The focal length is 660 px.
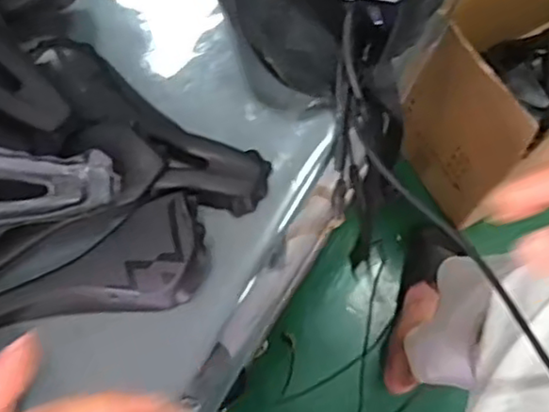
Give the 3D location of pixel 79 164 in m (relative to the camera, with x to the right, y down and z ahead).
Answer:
(-0.151, -0.032, 0.506)

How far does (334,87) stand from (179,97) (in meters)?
0.138

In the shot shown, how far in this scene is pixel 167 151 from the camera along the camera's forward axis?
0.530m

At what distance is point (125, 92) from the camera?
57.6cm

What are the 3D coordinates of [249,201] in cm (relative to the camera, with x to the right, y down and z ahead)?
(-2.1, -0.4, 53.3)

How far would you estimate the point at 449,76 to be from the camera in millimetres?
1045

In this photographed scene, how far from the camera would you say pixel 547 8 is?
1824 mm

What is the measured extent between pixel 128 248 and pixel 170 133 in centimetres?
10.1

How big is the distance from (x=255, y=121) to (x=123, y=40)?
0.490 ft

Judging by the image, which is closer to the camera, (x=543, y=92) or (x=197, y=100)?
(x=197, y=100)

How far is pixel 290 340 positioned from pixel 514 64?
811mm

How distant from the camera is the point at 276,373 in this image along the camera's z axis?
4.490 ft

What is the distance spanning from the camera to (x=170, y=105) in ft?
1.891

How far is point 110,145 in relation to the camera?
1.723ft

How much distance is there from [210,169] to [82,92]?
0.138 m

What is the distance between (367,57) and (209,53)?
0.154m

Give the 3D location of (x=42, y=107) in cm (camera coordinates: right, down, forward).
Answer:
(-18.5, -7.9, 52.1)

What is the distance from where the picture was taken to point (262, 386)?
1359mm

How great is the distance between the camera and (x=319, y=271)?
1.383m
